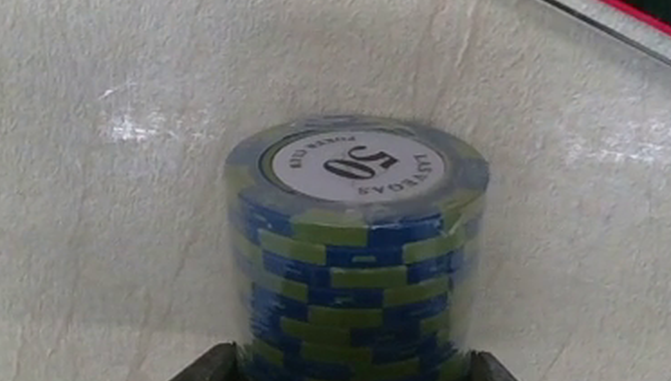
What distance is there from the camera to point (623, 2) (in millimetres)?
117

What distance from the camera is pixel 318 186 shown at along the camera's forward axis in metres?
0.112

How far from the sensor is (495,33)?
5.00 inches

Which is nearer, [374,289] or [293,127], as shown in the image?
[374,289]

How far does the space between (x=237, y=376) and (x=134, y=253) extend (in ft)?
0.122

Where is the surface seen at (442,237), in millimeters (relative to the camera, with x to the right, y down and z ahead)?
(15, 6, 106)

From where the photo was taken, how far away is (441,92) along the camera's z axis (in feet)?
0.435

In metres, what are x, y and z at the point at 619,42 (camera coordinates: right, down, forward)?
(0.047, -0.024, 0.126)

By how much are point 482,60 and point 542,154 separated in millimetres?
20

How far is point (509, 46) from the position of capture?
12.8 cm

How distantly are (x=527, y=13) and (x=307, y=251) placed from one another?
5.4 centimetres

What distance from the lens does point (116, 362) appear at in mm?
166

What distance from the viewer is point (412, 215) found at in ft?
0.340

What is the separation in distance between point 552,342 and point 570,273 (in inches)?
0.65

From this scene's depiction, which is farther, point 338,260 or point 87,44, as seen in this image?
point 87,44

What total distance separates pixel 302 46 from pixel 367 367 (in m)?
0.054

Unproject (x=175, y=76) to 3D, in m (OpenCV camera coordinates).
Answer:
(-0.027, -0.019, 0.137)

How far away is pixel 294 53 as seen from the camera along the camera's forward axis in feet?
0.435

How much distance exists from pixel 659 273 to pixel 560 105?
1.58 inches

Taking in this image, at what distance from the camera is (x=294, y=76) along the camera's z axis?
0.440 feet
